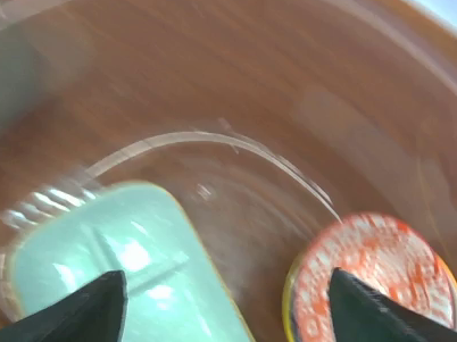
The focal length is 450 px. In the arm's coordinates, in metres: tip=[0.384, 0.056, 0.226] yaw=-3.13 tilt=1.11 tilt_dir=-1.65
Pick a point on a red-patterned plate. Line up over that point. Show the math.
Red-patterned plate: pixel (373, 247)
Spot straight below the gripper: (185, 306)
Error right in the image ≈ 0.117 m
Error up in the image ≈ 0.035 m
Image right, in the arm's axes = (cos(yaw), sin(yaw)) = (cos(-3.13), sin(-3.13)) = (-1.000, -0.012)
Image up, in the arm's axes = (-sin(yaw), cos(yaw)) = (0.012, -1.000)
Move = error right · image right + error up · image up = 0.117 · (-1.000, -0.012) + 0.035 · (0.012, -1.000) = (-0.117, -0.036) m
Target = tip + move = (0.384, 0.056) + (-0.117, -0.036) = (0.267, 0.020) m
Distance to move = √((-0.117)² + (-0.036)²) = 0.122 m
Lined up before moving (within 0.02 m)? 0.122 ≥ 0.02, so no
